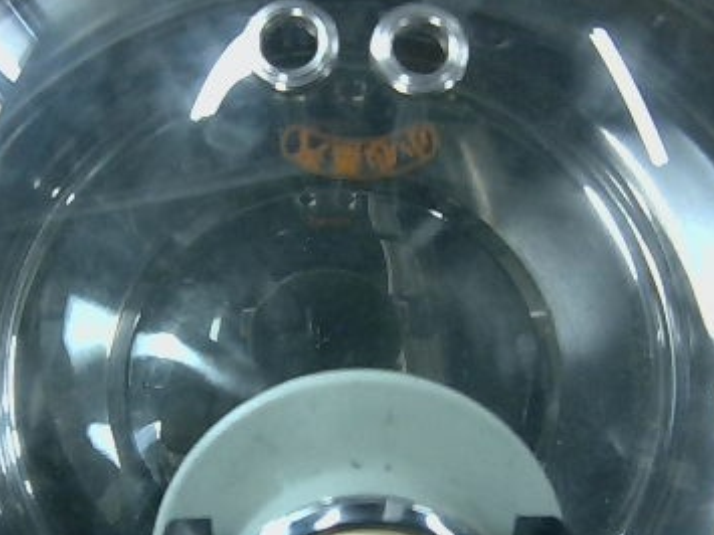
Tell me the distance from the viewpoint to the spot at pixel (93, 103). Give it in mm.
~183 millimeters.
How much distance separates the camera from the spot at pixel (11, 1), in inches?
~6.5 inches.
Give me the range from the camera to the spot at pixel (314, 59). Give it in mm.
~185 millimeters.
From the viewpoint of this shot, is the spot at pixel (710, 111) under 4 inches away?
No.
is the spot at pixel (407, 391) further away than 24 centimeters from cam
No.
